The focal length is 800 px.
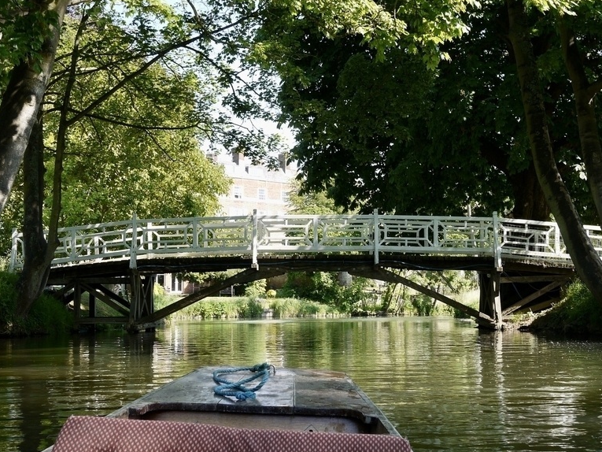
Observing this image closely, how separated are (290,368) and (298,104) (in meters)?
11.4

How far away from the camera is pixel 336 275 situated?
150 feet

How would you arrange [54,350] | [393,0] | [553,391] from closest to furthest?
[553,391] → [393,0] → [54,350]

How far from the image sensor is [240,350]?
52.4ft

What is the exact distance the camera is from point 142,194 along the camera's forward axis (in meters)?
30.3

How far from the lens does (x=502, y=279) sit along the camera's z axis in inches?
891

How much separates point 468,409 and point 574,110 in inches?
585

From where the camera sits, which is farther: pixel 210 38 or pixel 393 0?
pixel 210 38

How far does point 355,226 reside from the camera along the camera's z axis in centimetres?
2493

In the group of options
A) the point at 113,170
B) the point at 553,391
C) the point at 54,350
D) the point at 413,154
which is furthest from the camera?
the point at 113,170

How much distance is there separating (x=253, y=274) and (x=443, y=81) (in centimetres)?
700

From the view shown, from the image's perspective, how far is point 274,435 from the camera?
9.20 feet

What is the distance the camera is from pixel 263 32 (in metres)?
16.8

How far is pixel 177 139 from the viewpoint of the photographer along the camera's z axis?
2244cm

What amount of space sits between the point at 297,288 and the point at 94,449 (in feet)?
143

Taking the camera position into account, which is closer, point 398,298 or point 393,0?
point 393,0

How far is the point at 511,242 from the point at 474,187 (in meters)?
1.90

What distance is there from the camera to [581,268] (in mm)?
15927

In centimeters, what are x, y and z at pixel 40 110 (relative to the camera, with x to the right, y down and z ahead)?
(-515, -228, 1599)

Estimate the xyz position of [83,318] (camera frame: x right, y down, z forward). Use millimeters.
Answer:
(-6264, 2669, 23176)

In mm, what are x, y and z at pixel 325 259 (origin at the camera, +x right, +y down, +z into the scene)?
(656, 899, 21543)

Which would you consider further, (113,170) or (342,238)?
(113,170)

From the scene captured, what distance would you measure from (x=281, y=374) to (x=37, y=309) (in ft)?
54.7
